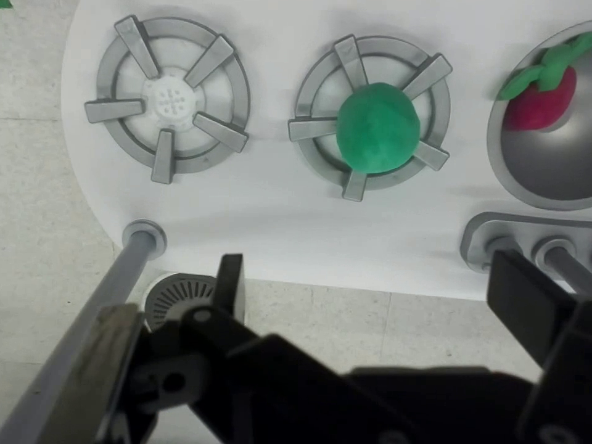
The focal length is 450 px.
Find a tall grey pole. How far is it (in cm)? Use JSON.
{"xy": [143, 235], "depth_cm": 46.8}
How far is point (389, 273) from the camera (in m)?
0.47
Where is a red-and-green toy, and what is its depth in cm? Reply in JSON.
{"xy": [538, 91], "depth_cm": 39.3}
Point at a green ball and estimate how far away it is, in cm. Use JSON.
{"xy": [377, 116], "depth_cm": 34.3}
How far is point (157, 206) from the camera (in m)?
0.46
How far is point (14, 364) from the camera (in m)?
1.15
